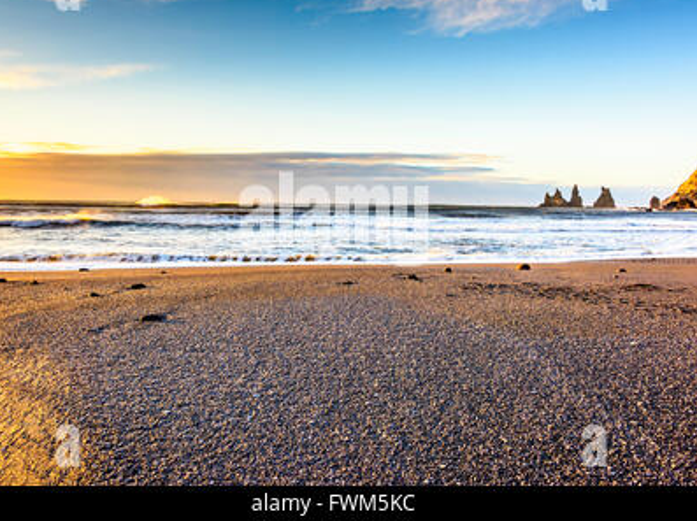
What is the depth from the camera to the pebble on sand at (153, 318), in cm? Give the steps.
Edges: (140, 318), (167, 317)
Actual size across the view ~ 27.2 cm
Apparent size = sqrt((167 - 140)**2 + (318 - 317)**2) = 27 px
Focal length ~ 450 px
Depth = focal length * actual size / apparent size = 450 * 27.2 / 27 = 453.3 cm
